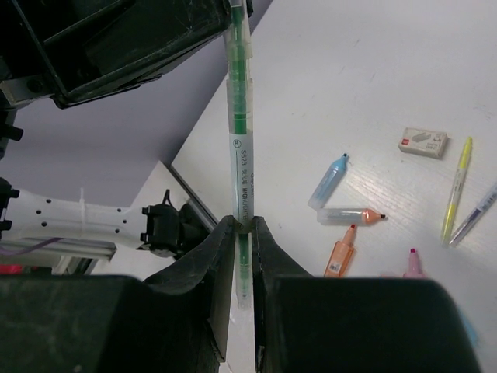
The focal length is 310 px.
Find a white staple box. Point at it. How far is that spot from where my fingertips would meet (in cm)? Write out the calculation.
Where the fingertips would meet: pixel (243, 223), depth ≈ 14.9 cm
White staple box: pixel (423, 141), depth ≈ 41.2 cm
Forward = object depth - fingertip depth = 41.2 - 14.9 = 26.3 cm
Right of the fingertips ≈ 23.5 cm
Down from the fingertips ≈ -7.7 cm
Total distance = sqrt(forward^2 + right^2 + down^2) = sqrt(26.3^2 + 23.5^2 + (-7.7)^2) = 36.1 cm
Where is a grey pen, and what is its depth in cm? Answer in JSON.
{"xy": [477, 212], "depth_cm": 36.2}
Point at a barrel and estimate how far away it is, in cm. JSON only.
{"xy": [239, 140], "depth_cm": 12.3}
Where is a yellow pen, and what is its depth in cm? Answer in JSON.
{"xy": [456, 190], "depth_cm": 38.2}
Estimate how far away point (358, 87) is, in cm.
51.7
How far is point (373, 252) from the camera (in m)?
0.43
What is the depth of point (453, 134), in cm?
40.5
